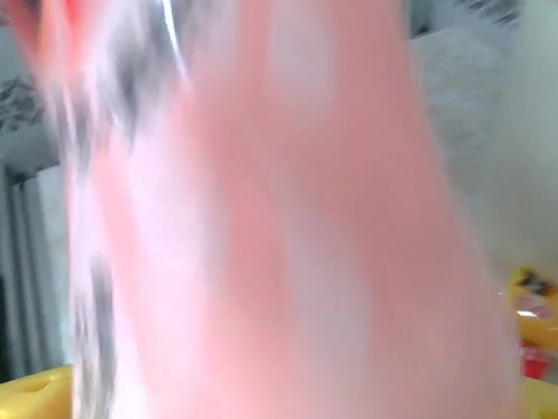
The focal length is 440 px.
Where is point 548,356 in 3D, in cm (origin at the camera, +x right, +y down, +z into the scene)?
(20.1, 11.0, 32.7)

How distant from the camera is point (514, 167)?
34.0 cm

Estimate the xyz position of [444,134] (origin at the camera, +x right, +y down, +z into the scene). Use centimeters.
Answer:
(21.1, -9.5, 57.0)

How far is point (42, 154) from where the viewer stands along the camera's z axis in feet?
2.125

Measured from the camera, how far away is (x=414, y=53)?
0.714 metres

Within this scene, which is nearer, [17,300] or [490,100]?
[17,300]

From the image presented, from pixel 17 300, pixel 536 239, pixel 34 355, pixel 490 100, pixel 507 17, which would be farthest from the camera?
pixel 507 17

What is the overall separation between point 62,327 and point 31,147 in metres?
0.330

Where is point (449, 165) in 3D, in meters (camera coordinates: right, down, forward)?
(0.204, -0.053, 0.531)

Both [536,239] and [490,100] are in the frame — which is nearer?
[536,239]

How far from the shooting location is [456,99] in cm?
61.9

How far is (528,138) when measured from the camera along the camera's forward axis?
0.315 metres

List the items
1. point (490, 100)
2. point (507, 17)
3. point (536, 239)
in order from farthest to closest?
point (507, 17) > point (490, 100) > point (536, 239)

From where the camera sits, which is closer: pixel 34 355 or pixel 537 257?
pixel 537 257

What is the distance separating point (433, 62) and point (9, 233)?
2.110 ft

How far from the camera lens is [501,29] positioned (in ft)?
2.217

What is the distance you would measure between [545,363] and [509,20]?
54.8 centimetres

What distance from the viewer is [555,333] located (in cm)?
32.3

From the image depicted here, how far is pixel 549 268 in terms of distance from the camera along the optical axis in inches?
13.99

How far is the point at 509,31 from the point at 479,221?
15.35 inches

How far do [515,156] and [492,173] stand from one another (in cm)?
4.9

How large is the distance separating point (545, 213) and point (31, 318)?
0.476 meters

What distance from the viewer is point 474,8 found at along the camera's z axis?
70.5 cm
